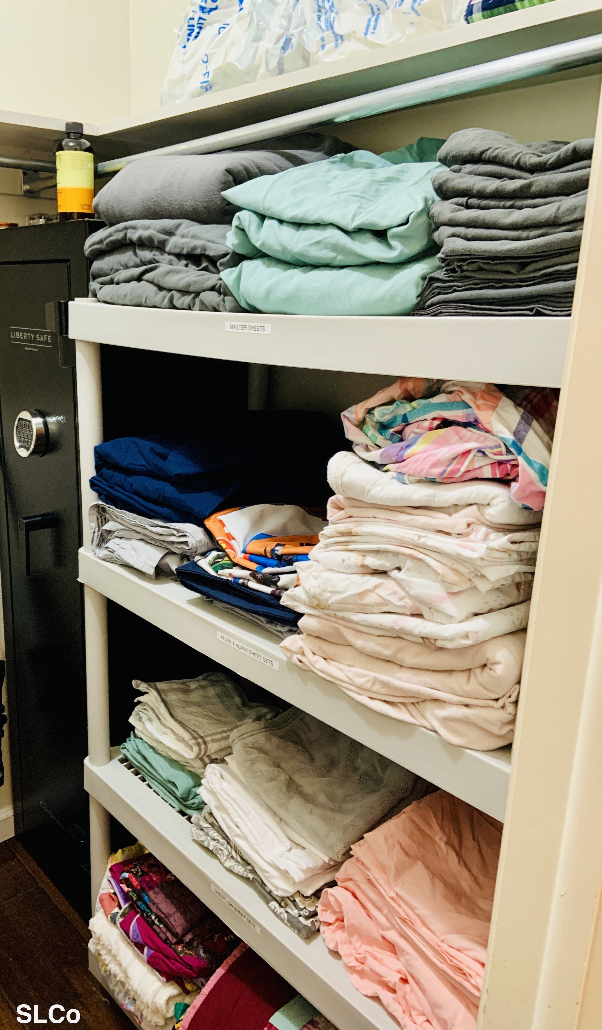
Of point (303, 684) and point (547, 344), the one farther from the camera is point (303, 684).
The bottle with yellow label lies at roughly 1.83 meters from the camera.
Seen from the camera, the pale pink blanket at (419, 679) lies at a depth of 1.20 meters.
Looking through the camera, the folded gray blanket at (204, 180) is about 1.47 meters away.
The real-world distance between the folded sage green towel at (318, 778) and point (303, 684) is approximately 0.34 meters.
